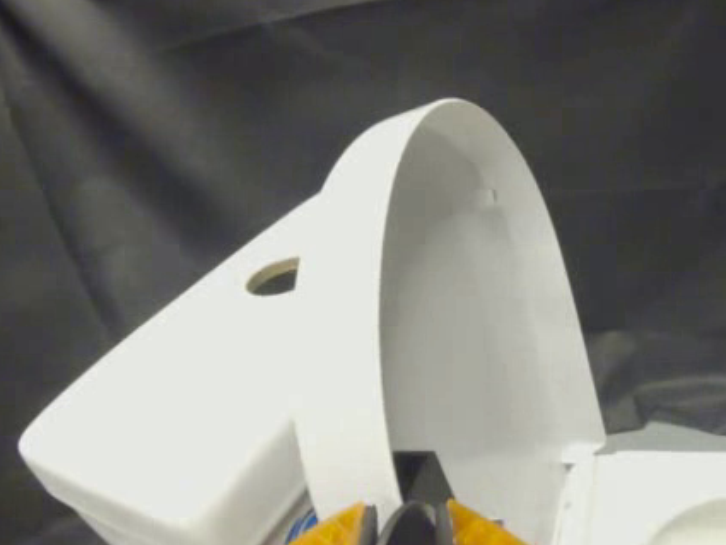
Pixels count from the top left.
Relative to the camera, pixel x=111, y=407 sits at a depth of 20.8cm.
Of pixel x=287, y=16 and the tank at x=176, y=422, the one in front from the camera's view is the tank at x=176, y=422.
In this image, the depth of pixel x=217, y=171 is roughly 99.6cm.
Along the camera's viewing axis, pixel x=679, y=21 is 64.3cm out.
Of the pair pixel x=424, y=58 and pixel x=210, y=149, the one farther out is pixel x=210, y=149.
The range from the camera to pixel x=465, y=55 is 77.8cm.
